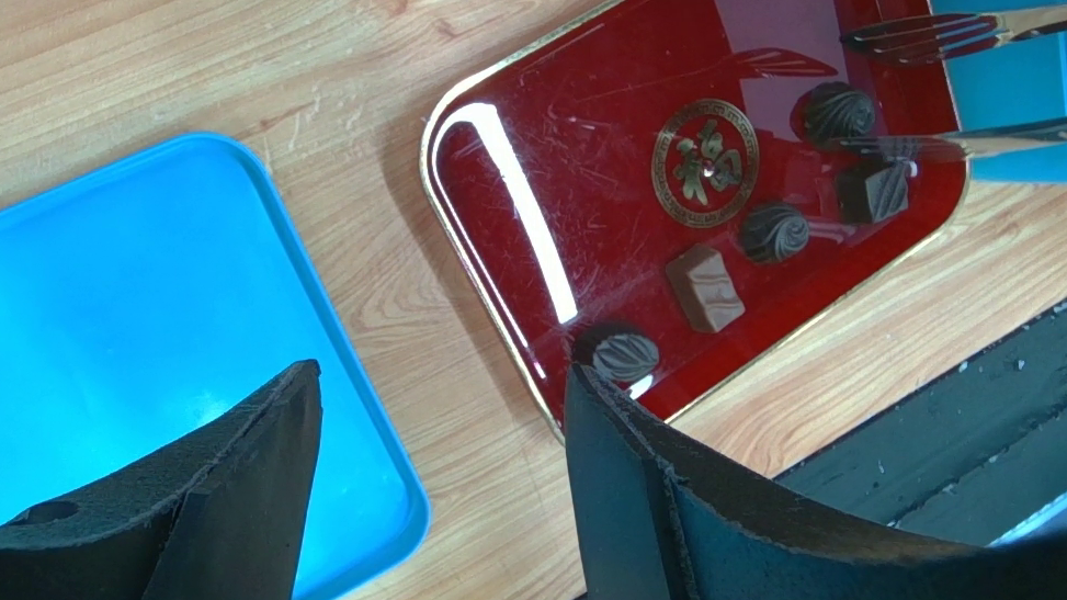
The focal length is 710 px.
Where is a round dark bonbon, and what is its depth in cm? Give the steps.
Pixel: (836, 110)
Endpoints: (826, 83), (844, 138)
Size in the image = sqrt((844 - 826)^2 + (138 - 83)^2) = 58 px
True size ≈ 2.6 cm
Distance = focal length * true size / size in the image = 710 * 2.6 / 58 = 31.8 cm
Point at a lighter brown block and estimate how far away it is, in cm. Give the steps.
Pixel: (704, 287)
Endpoints: (687, 251), (723, 328)
Size in the image = sqrt((723 - 687)^2 + (328 - 251)^2) = 85 px
True size ≈ 3.8 cm
Distance = focal length * true size / size in the image = 710 * 3.8 / 85 = 31.7 cm
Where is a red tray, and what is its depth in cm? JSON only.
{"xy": [591, 174], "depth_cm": 29.4}
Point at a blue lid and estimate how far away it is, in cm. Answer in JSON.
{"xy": [31, 354], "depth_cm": 24.4}
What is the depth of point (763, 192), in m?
0.321
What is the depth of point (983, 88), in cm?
32.8
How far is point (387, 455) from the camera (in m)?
0.292
